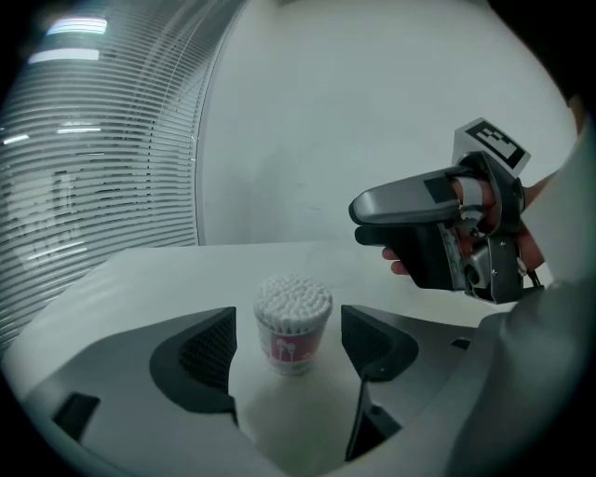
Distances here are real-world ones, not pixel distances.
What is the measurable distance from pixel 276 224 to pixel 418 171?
2.214ft

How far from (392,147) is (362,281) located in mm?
522

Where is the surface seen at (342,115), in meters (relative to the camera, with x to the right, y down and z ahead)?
(0.191, -0.514, 0.468)

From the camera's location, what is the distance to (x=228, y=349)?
0.224ft

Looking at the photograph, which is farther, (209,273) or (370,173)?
(370,173)

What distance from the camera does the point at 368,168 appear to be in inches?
19.01

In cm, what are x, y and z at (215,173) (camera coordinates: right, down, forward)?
(-36.1, -28.3, 54.2)

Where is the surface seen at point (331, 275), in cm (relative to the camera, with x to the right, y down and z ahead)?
(6.8, 7.4, 26.5)

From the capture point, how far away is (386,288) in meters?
0.22

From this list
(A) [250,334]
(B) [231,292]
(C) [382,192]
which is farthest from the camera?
(B) [231,292]

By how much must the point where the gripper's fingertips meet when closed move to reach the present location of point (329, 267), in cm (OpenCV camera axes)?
(6.1, 1.2, 18.2)

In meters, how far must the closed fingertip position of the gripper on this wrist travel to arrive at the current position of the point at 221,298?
0.14

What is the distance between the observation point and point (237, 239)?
730mm

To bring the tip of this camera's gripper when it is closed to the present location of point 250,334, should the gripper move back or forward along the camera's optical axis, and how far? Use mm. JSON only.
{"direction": "forward", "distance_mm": 22}

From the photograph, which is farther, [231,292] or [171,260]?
[171,260]

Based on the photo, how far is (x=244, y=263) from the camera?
28.9 centimetres

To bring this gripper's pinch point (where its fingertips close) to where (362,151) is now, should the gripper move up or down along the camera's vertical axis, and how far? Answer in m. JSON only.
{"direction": "up", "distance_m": 0.395}

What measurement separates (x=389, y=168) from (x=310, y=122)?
1.304ft

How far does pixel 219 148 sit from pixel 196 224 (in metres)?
0.35

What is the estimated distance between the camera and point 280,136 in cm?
60.5

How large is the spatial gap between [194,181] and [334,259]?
1.980 feet

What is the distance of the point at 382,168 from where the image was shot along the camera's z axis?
18.08 inches

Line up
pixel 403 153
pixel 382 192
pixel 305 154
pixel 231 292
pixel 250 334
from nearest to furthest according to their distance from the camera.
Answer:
pixel 382 192 → pixel 250 334 → pixel 231 292 → pixel 403 153 → pixel 305 154

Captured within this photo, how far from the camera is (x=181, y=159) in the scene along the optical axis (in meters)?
0.41

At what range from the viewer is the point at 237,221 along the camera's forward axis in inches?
27.85

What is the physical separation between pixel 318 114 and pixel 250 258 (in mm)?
664

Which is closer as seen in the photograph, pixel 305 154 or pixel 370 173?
pixel 370 173
